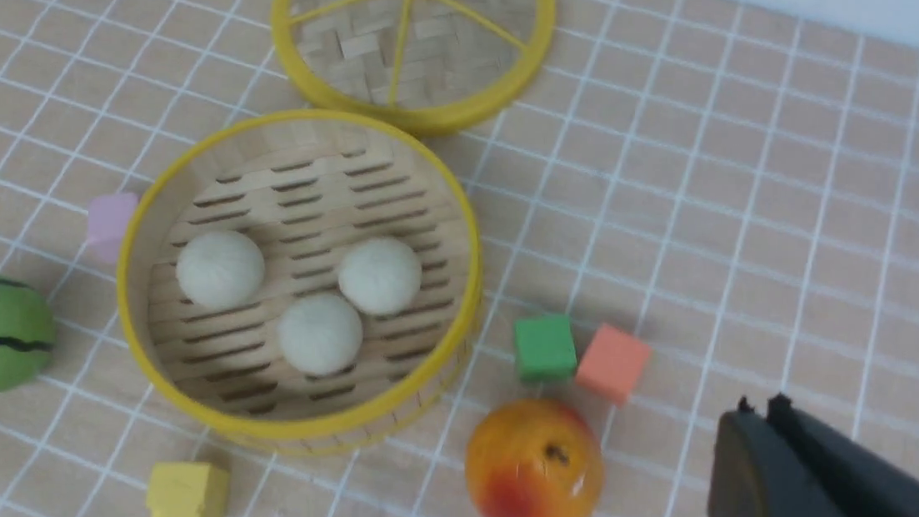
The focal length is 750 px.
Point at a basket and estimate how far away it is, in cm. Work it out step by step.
Pixel: (298, 427)
Edge pixels: (117, 272), (481, 291)
Size in the image = sqrt((481 - 117)^2 + (291 - 272)^2) = 364 px
Actual size: about 22.5 cm
Distance = focal length * actual size / size in the image = 750 * 22.5 / 364 = 46.4 cm
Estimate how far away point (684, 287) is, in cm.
52.1
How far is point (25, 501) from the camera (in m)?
0.49
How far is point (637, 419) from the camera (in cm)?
48.8
